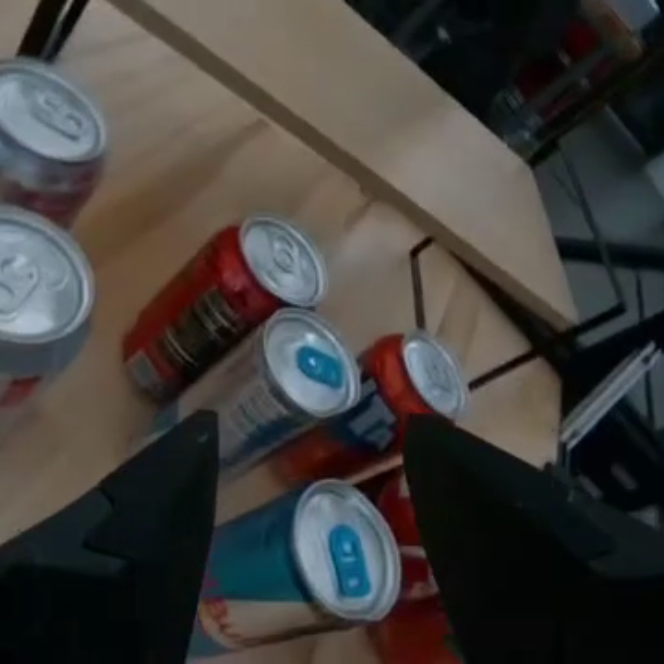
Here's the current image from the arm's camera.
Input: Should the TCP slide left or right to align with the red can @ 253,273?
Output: Left.
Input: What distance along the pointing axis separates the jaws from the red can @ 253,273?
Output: 17.4 centimetres.
